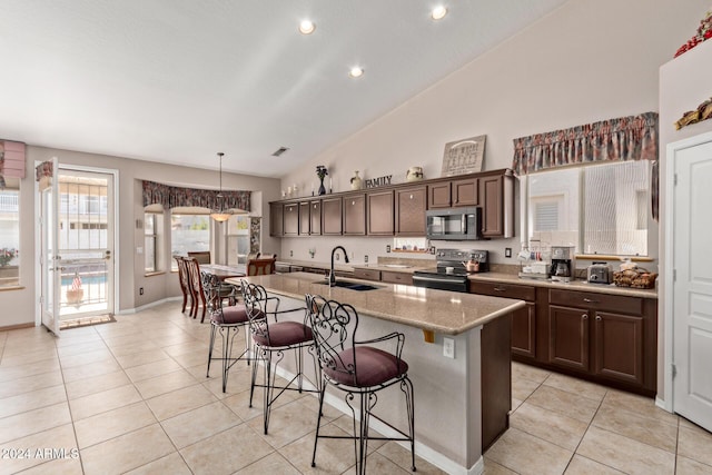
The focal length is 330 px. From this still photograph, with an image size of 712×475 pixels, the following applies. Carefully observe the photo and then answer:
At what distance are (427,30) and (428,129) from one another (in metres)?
1.50

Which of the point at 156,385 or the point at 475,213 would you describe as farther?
the point at 475,213

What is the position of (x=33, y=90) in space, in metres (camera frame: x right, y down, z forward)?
(-3.51, -1.60, 3.63)

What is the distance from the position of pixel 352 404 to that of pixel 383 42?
365 cm

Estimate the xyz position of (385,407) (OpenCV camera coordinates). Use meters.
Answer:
(0.20, 1.18, 2.31)

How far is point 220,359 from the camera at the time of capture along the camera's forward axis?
3.68 m

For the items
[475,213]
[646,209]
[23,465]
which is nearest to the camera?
[23,465]

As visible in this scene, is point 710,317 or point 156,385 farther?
point 156,385

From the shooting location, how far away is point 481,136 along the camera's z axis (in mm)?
4398

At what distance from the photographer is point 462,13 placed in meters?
3.52

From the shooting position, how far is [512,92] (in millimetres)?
4121

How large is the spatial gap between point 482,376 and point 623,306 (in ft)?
6.04

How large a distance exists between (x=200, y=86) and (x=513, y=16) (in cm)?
366

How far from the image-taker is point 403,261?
5277 millimetres

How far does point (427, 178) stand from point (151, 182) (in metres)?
5.03

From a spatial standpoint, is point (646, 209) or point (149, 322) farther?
point (149, 322)

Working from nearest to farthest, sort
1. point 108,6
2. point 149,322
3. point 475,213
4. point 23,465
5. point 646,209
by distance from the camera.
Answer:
point 23,465, point 108,6, point 646,209, point 475,213, point 149,322

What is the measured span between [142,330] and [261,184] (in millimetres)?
3885

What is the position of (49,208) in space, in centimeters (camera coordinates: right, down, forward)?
(-430, -41, 468)

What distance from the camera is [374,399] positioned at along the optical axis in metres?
2.37

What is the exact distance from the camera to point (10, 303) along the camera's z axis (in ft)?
15.7

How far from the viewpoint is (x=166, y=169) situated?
20.2 ft

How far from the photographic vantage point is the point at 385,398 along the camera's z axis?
90.9 inches
